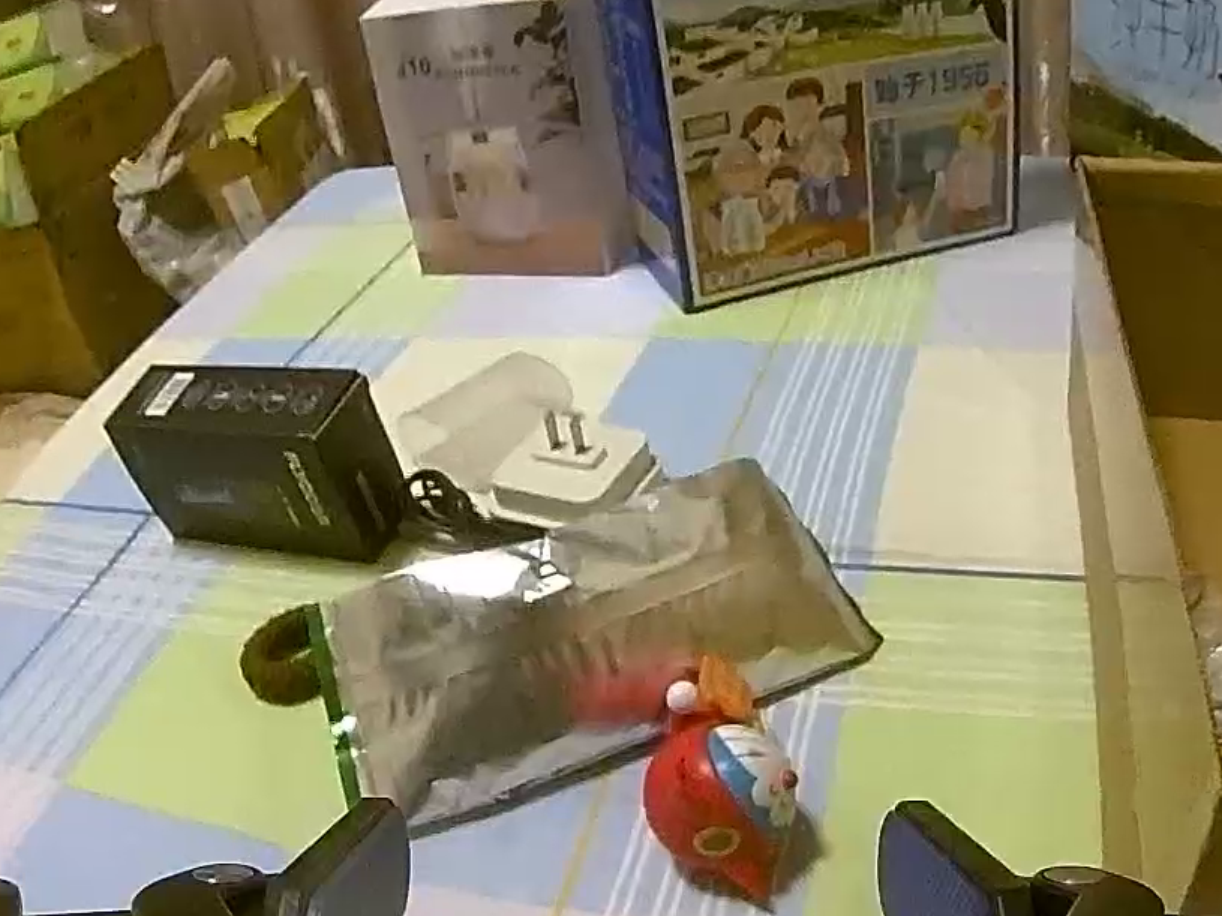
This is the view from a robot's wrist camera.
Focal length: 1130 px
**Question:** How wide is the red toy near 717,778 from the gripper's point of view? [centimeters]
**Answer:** I'd estimate 4.3cm.

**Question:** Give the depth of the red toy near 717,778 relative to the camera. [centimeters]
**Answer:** 31.8cm from the camera.

